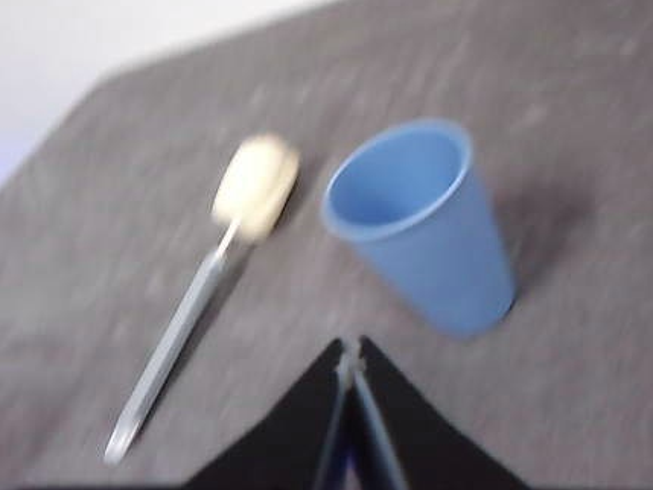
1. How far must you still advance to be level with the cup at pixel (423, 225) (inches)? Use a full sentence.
Ignoring sideways offset, the cup at pixel (423, 225) is ahead of the fingertips along the gripper's pointing direction by 7.2 inches.
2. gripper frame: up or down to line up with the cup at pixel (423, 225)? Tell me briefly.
Move down.
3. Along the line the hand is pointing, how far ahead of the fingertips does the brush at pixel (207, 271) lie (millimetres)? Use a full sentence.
Only counting the approach direction, the brush at pixel (207, 271) is forward of the fingertip plane by 364 millimetres.
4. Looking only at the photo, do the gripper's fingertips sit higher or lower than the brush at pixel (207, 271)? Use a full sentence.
The gripper's fingertips are lower in the photo.
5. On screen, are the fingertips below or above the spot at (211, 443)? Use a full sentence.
The fingertips appear above the spot at (211, 443) in the image.
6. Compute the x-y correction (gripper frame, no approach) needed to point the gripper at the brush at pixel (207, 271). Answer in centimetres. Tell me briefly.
Move the gripper 11.0 centimetres left and 15.4 centimetres down.
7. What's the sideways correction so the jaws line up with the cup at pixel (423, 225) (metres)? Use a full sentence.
Centering the tool tip on the cup at pixel (423, 225) calls for a sideways translation of 0.035 metres right.
